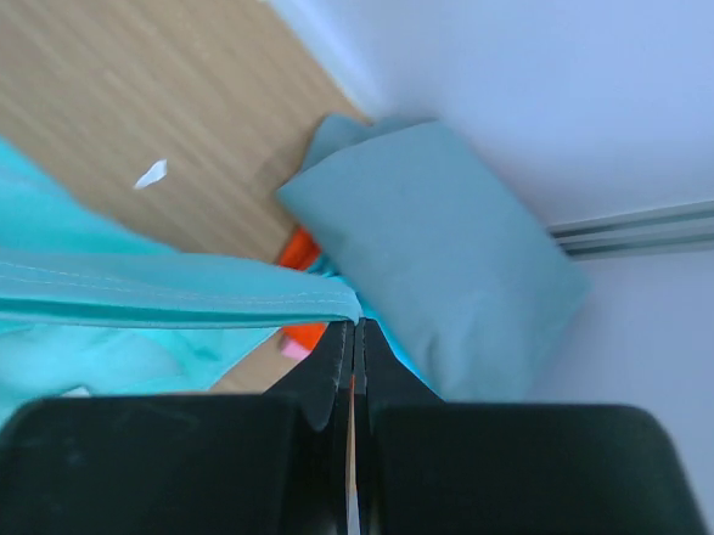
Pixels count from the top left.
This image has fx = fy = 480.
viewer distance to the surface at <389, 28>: 42 cm
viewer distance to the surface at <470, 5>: 37 cm
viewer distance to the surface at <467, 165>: 44 cm
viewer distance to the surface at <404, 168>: 38 cm
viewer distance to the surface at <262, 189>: 40 cm
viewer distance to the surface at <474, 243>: 39 cm
